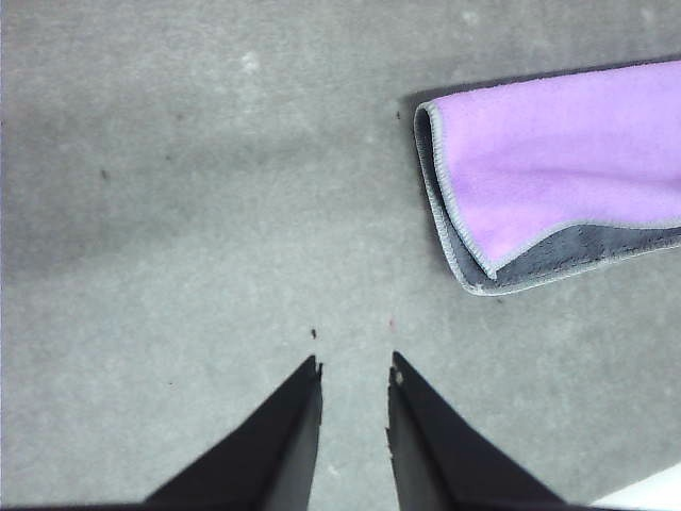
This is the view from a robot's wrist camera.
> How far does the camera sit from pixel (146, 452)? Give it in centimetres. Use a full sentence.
From the lens, pixel (146, 452) is about 23.2 centimeters away.
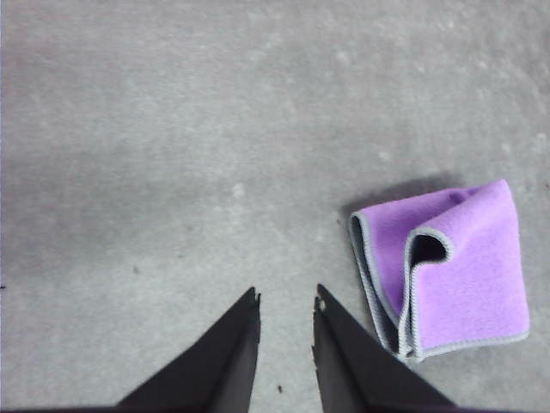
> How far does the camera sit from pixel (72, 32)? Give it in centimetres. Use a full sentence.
From the lens, pixel (72, 32) is about 27.0 centimeters away.
